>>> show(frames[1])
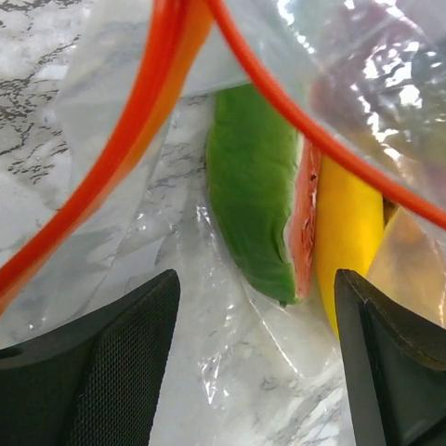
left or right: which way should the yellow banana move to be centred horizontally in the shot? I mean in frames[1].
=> left
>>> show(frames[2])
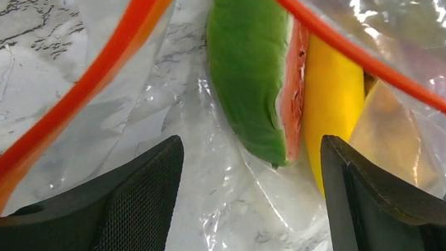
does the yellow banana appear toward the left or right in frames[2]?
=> right
